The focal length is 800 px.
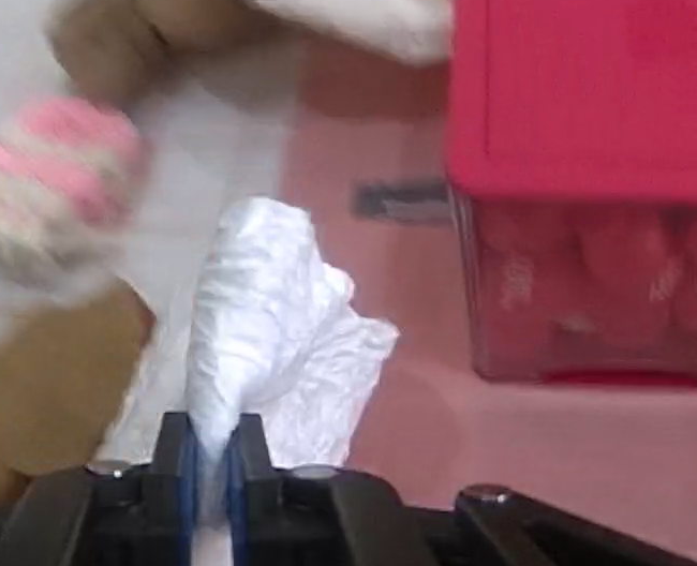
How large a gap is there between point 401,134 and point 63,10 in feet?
0.580

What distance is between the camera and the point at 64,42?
1.162 feet

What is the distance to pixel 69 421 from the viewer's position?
0.273m

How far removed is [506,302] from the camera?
24.4 cm

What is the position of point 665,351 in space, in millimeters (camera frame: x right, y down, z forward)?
(106, 23, 253)

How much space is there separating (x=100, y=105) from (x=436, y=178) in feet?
0.531

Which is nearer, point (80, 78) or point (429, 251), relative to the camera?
point (429, 251)

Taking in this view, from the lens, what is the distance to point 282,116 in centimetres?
36.7

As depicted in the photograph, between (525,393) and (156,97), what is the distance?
0.769 ft

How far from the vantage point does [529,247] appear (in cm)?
21.9

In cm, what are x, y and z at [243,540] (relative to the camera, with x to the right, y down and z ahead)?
(-1.2, 3.1, 9.3)

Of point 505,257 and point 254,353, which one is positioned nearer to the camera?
point 254,353

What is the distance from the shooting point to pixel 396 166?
13.39 inches

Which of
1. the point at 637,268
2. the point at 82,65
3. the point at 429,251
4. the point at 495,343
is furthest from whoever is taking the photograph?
the point at 82,65

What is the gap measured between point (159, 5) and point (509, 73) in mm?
199

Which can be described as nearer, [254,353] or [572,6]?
[254,353]

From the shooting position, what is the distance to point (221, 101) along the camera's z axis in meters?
0.380

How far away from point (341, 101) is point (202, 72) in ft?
0.259

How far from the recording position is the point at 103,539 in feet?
0.285

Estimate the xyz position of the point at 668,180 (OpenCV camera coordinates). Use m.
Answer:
(0.077, -0.023, 0.180)

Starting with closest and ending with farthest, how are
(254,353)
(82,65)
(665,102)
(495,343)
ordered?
(254,353)
(665,102)
(495,343)
(82,65)

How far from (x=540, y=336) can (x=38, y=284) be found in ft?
0.723

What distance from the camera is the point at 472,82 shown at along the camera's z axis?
204 mm
